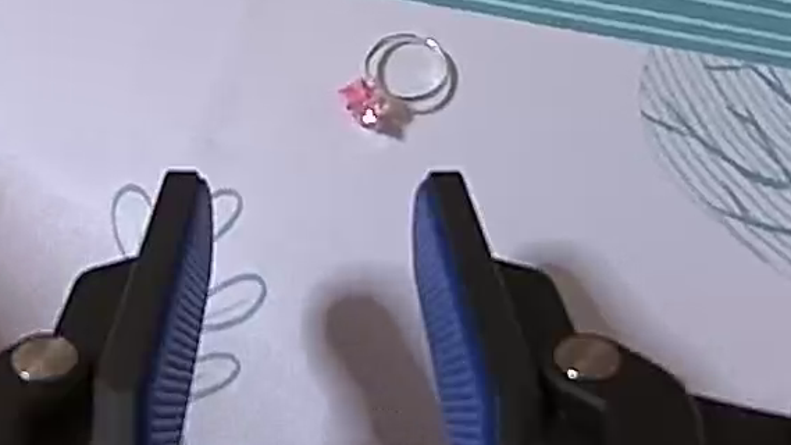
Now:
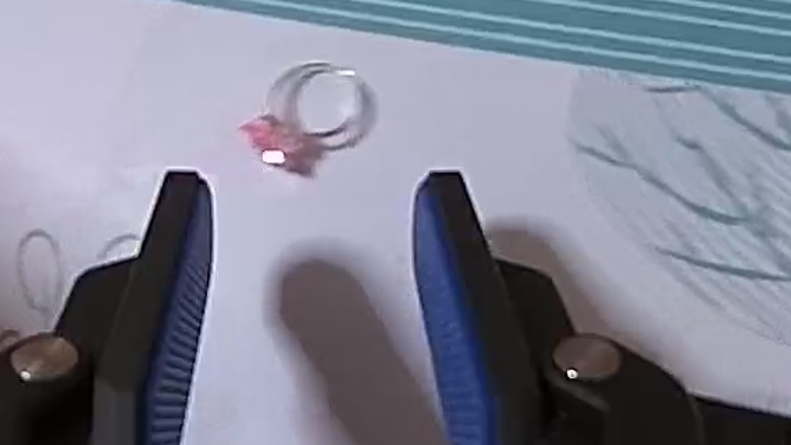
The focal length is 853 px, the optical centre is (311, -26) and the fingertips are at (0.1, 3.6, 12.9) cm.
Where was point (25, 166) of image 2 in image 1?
[116, 127]
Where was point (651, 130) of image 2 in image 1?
[710, 103]
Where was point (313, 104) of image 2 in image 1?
[400, 72]
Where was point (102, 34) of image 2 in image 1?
[192, 4]
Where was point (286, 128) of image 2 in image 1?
[378, 92]
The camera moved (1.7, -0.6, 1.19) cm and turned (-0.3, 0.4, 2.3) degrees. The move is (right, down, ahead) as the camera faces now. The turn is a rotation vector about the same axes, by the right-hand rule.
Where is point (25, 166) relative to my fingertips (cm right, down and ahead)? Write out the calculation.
In image 1: (116, 127)
Lens distortion: too large to triangulate
Depth by eye ≈ 16.1 cm
Right of the camera ≈ -5.7 cm
Down from the camera ≈ 3.8 cm
From the fingertips = (right, down, depth) − fingertips = (-5.7, 3.8, 16.1) − (0.1, 3.6, 12.9) = (-5.8, 0.2, 3.2) cm
Between the fingers? no
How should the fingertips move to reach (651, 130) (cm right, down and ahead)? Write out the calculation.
In image 1: (710, 103)
Lens distortion: too large to triangulate
Depth by eye ≈ 13.7 cm
Right of the camera ≈ 5.9 cm
Down from the camera ≈ 2.7 cm
From the fingertips = (right, down, depth) − fingertips = (5.9, 2.7, 13.7) − (0.1, 3.6, 12.9) = (5.8, -0.9, 0.8) cm
Between the fingers? no
